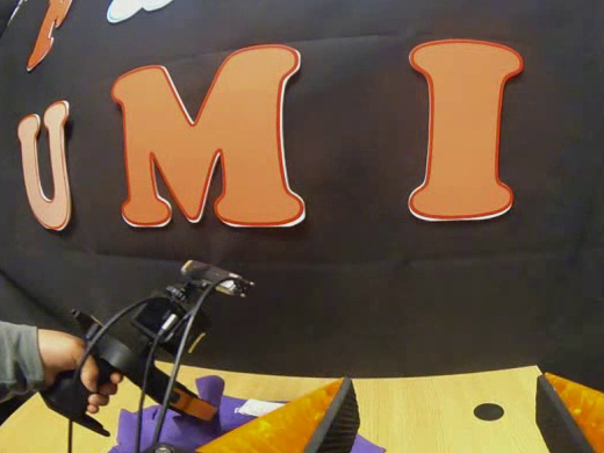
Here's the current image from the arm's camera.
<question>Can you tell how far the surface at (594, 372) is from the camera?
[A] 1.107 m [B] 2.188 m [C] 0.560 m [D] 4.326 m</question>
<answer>[C] 0.560 m</answer>
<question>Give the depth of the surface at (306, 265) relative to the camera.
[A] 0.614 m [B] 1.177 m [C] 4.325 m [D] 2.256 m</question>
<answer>[A] 0.614 m</answer>
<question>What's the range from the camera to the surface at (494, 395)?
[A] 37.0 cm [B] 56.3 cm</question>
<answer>[B] 56.3 cm</answer>
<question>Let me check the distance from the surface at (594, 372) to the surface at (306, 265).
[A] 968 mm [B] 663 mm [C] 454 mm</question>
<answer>[B] 663 mm</answer>
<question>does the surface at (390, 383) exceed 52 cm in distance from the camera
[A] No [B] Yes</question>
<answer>[B] Yes</answer>
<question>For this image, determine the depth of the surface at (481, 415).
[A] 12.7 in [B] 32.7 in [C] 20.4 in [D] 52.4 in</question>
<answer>[C] 20.4 in</answer>
